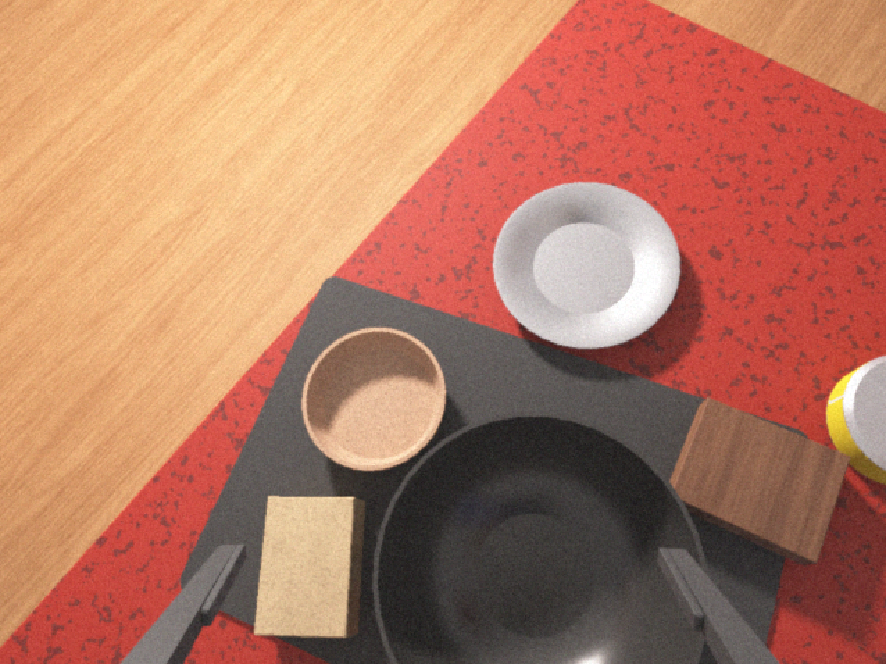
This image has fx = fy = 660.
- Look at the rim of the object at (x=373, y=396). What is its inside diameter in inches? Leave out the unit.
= 3.9
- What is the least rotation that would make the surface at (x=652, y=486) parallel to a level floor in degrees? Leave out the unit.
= 73
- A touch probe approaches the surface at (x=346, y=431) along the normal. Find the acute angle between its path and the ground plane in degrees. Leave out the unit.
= 90
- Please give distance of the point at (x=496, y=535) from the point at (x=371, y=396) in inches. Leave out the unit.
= 5.4
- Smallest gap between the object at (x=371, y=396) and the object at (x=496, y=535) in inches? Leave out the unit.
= 1.0
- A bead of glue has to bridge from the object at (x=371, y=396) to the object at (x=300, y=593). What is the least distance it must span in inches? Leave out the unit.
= 0.8
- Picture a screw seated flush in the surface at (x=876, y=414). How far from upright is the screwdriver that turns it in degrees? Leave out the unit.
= 0
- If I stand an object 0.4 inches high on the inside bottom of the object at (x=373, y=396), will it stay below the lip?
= Yes.
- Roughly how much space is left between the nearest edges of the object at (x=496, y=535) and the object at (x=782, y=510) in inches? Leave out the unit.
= 0.8
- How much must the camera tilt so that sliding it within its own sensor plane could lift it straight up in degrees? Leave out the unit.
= 69
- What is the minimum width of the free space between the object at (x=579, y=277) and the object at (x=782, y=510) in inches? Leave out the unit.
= 2.5
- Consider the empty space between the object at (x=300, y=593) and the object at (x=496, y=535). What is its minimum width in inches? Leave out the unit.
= 1.3
